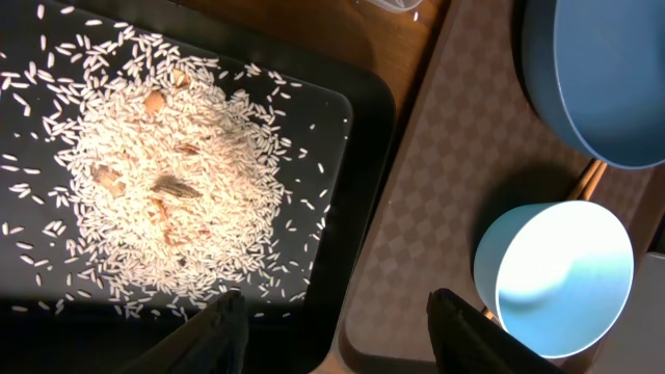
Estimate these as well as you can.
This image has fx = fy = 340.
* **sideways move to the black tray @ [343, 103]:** Right by 0.6 centimeters
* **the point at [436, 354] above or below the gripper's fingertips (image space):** Below
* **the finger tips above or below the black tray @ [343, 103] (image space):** Below
